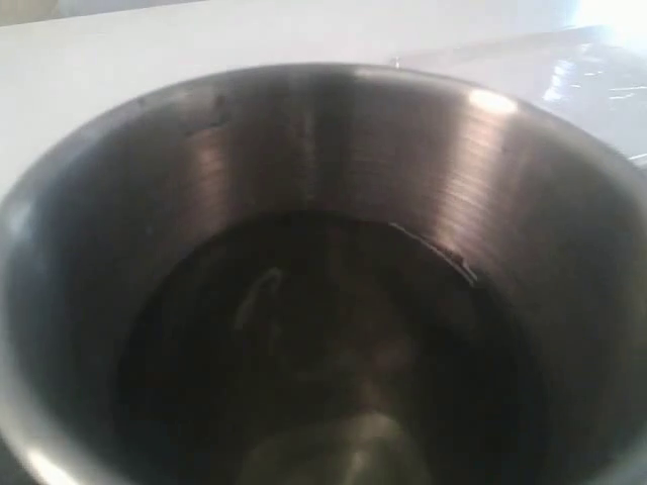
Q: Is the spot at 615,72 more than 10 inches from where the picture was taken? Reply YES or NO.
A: YES
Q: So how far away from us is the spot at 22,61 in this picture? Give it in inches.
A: 13.6 inches
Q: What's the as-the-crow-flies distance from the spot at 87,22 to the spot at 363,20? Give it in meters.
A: 0.224 meters
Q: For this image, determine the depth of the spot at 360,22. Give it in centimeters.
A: 42.2 centimeters
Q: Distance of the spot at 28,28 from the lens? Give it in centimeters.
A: 38.9 centimeters
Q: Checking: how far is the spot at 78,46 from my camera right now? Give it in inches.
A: 14.5 inches
